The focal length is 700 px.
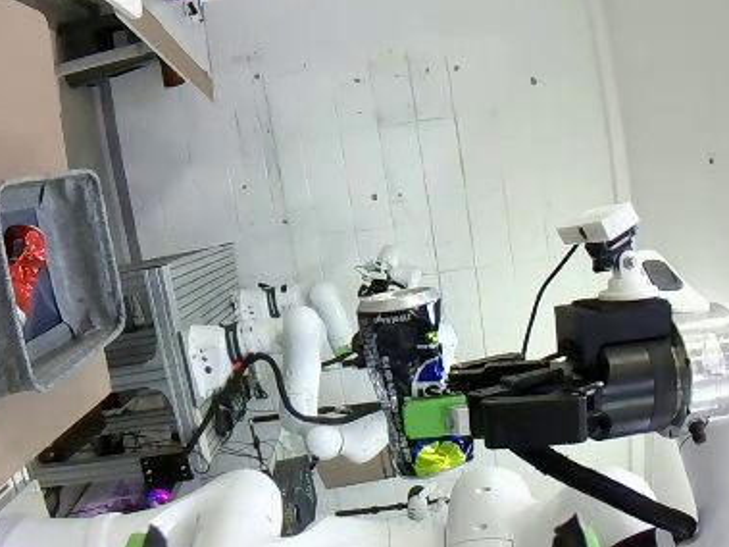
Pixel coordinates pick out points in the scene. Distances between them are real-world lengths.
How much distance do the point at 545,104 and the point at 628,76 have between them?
1.572 feet

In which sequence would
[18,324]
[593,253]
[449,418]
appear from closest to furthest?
[449,418] < [593,253] < [18,324]

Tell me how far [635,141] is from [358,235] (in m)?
1.526

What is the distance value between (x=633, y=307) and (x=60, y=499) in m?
2.484

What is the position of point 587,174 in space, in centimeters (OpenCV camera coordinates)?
(119.3, -54.8, 360.6)

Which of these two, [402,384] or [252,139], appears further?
[252,139]

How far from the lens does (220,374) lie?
2.062 meters

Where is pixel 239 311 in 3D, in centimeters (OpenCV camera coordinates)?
(-43.6, 12.8, 241.6)

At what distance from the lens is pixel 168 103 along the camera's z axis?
3619mm

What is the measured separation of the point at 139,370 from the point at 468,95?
2325 mm

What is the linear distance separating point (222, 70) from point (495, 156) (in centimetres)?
151.0

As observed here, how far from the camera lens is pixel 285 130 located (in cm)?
361.9

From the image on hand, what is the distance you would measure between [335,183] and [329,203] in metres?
0.105

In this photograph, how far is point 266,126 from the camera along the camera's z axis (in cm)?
361.8

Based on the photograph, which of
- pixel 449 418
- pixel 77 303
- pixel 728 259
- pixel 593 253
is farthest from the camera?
pixel 728 259

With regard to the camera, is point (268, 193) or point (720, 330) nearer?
point (720, 330)

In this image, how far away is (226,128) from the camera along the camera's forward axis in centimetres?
362.6

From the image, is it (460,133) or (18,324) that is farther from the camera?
(460,133)

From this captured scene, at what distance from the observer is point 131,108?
362.5 cm

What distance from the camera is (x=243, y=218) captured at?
367.0 cm

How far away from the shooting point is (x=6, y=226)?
2.511 feet

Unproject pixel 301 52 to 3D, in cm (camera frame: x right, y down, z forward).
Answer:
(-32.2, -117.5, 358.3)

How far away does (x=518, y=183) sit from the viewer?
361.9 centimetres
